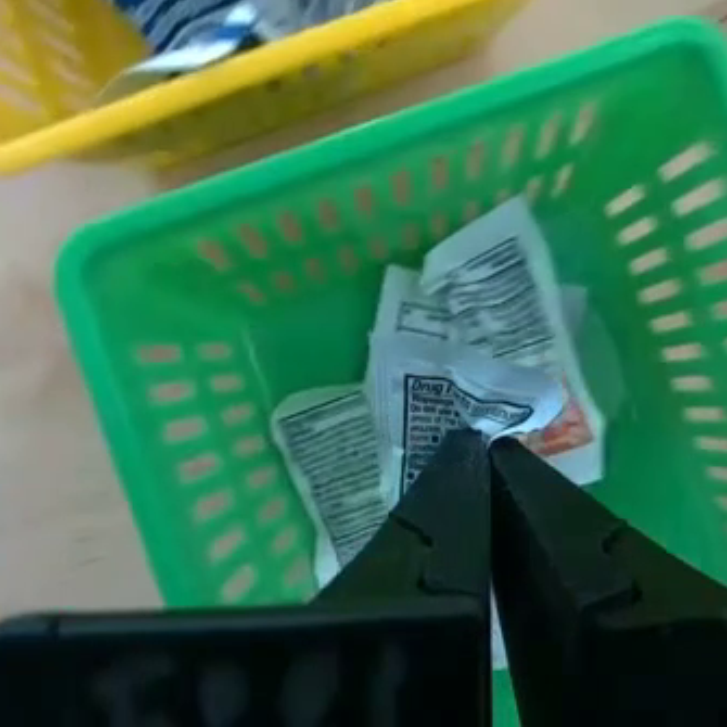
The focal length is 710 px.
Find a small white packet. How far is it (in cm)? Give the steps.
Position in the image: (324, 422)
Edges: (299, 492), (378, 468)
Apparent span = √((378 - 299)² + (492 - 468)²) = 83 px
Real span ≈ 1.9 cm
Depth = focal length · real span / apparent span = 710 · 1.9 / 83 = 16.3 cm
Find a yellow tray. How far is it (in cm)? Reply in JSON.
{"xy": [16, 35], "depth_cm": 13.3}
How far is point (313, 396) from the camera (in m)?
0.159
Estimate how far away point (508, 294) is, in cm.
15.0
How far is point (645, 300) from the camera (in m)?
0.160
